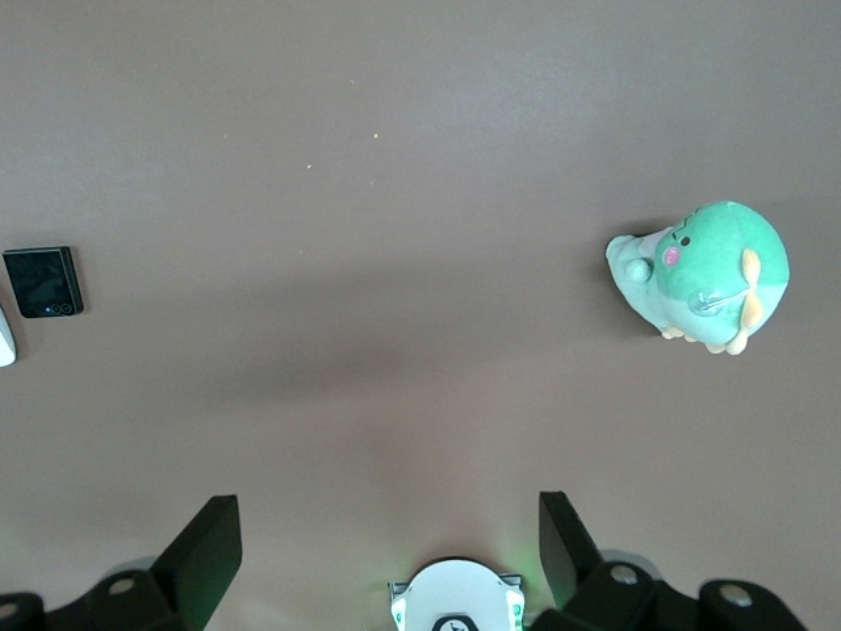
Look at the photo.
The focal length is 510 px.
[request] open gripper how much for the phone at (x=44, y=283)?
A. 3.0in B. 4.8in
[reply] A. 3.0in
